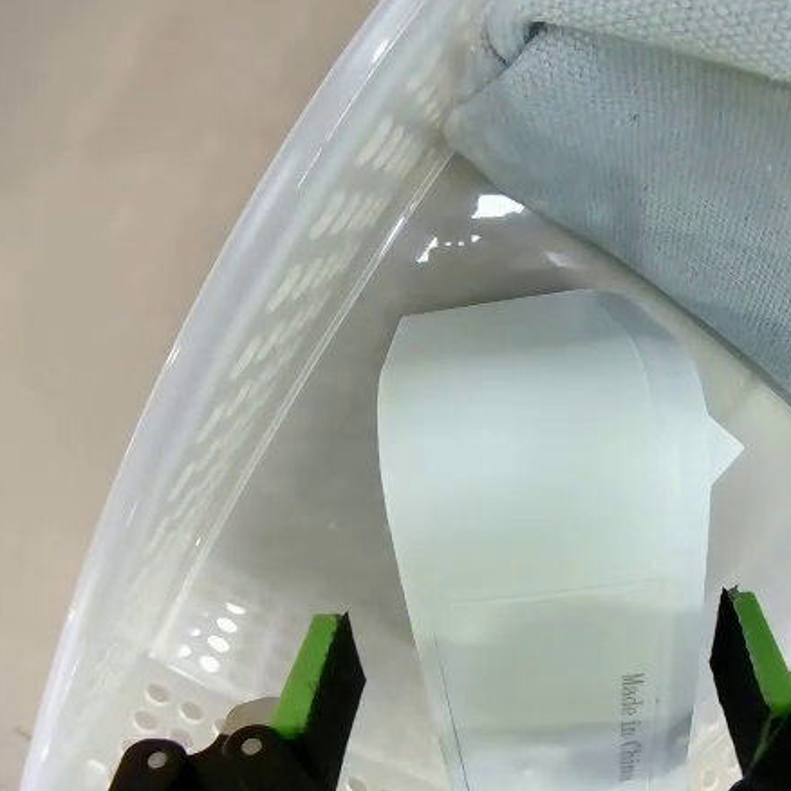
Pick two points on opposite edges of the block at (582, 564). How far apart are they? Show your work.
Real size: about 4.9 cm
Edges: (399, 569), (706, 561)
Size in the image = sqrt((706 - 399)^2 + (569 - 561)^2) = 307 px
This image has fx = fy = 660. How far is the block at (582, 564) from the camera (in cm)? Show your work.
Depth = focal length * real size / size in the image = 660 * 4.9 / 307 = 10.5 cm
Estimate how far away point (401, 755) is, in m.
0.205
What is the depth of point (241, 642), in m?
0.184
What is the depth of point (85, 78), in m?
0.126
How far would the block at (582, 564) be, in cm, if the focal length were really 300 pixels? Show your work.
Depth = focal length * real size / size in the image = 300 * 4.9 / 307 = 4.8 cm
